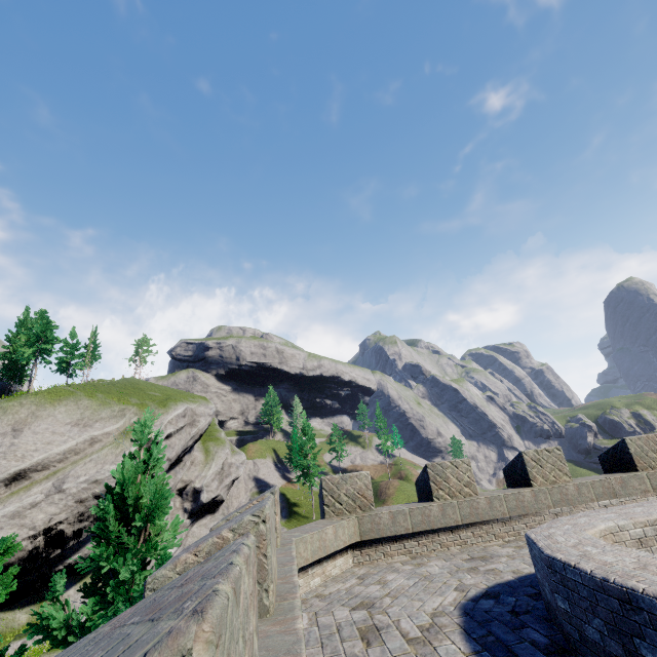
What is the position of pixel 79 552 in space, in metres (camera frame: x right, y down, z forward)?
(-22.84, 20.58, 30.14)

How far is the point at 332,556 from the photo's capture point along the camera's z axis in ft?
24.7

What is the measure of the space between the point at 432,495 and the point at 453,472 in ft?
2.88

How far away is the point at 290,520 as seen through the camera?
2052 inches

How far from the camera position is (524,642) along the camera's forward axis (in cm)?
415

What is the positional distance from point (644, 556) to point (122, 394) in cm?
4775

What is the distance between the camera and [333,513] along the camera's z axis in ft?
28.1

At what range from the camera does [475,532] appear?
852 cm

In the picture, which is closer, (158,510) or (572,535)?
(572,535)

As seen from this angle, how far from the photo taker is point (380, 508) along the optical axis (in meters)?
8.99

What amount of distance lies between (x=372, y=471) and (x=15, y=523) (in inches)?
2472

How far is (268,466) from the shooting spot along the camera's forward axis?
2510 inches

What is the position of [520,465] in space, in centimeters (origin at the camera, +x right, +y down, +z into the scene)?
(573, 408, 978)

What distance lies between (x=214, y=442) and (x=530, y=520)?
5286cm

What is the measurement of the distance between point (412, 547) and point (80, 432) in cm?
3684

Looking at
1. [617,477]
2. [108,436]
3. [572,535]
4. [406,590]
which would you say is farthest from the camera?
[108,436]

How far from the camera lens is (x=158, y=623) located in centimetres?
109

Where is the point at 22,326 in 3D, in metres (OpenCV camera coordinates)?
(-50.11, -0.25, 53.72)

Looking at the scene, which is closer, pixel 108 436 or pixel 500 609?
pixel 500 609

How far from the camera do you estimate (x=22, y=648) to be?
9.10 meters

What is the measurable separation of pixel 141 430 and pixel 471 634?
7714mm

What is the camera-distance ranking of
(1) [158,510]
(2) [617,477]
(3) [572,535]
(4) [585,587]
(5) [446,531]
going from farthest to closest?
(2) [617,477] > (5) [446,531] > (1) [158,510] > (3) [572,535] > (4) [585,587]
